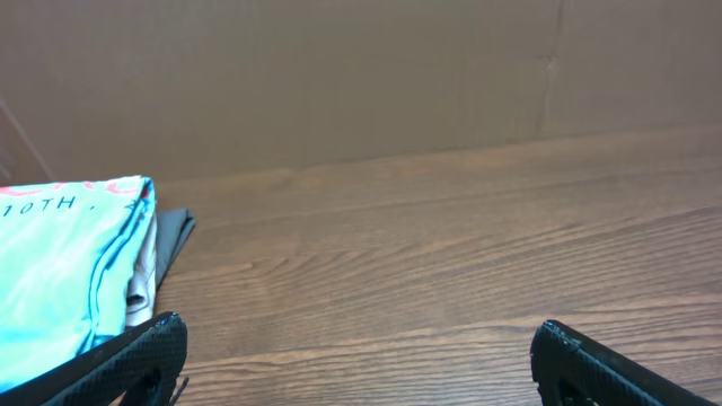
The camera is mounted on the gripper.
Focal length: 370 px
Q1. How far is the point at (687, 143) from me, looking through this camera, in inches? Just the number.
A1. 22.8

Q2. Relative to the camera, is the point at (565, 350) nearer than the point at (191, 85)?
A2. yes

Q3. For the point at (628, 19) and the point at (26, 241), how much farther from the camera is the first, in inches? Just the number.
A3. 8.9

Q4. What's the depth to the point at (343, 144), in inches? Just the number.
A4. 23.8

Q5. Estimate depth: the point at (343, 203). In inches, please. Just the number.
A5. 19.5

